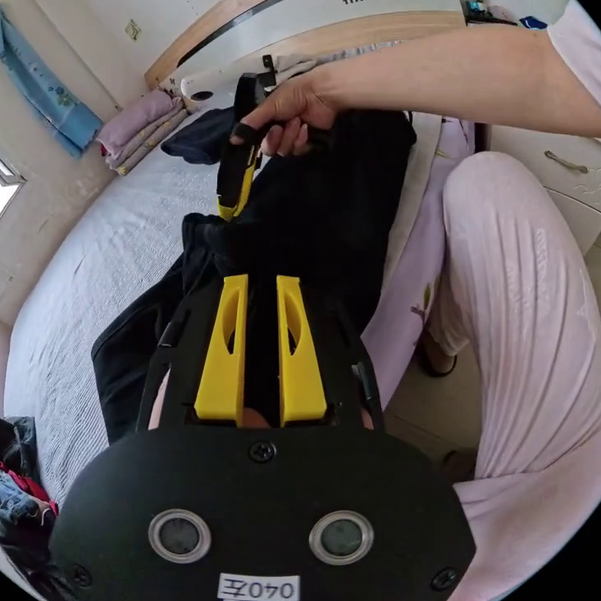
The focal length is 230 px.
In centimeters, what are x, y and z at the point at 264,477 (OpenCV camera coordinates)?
(-0.7, 4.2, 4.6)

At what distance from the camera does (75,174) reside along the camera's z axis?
3.886ft

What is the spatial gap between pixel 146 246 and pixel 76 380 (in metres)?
0.408

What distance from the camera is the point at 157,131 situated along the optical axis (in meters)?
1.231

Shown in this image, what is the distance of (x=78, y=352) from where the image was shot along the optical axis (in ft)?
1.409

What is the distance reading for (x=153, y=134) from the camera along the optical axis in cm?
122.6

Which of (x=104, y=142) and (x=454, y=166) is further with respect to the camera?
(x=104, y=142)

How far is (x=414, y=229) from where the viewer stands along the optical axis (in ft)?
0.936

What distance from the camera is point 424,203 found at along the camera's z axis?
29.3 cm

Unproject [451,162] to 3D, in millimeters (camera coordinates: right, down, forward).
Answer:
(280, -230, 320)

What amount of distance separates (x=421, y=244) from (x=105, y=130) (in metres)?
2.284

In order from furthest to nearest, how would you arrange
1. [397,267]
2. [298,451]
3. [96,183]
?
[96,183], [397,267], [298,451]

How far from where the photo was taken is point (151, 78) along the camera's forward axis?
44.32 inches

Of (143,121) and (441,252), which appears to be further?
(143,121)

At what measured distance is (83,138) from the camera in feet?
3.358

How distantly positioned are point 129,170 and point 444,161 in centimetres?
192.5

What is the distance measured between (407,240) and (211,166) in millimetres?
643

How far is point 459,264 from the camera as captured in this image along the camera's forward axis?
0.261 m

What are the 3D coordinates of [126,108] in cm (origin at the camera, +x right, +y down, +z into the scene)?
(-142.5, -159.6, 112.4)

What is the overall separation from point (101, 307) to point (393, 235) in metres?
0.691

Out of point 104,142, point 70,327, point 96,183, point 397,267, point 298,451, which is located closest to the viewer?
point 298,451

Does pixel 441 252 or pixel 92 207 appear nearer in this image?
pixel 441 252

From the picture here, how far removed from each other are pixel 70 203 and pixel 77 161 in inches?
15.84
